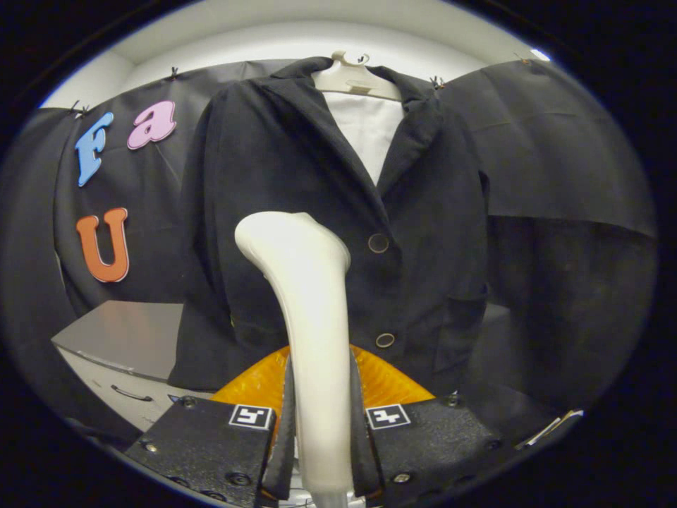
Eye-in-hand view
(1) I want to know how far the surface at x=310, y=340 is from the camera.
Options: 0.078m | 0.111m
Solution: 0.111m
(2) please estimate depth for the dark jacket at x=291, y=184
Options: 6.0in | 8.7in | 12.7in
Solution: 8.7in
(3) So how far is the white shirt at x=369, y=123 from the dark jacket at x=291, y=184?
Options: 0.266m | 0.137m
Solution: 0.137m
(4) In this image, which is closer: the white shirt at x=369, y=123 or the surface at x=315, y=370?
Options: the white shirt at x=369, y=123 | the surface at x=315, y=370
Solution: the surface at x=315, y=370
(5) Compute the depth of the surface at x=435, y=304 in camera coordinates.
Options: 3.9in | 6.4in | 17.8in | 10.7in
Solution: 10.7in
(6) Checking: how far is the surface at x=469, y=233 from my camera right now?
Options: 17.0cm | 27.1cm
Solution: 27.1cm
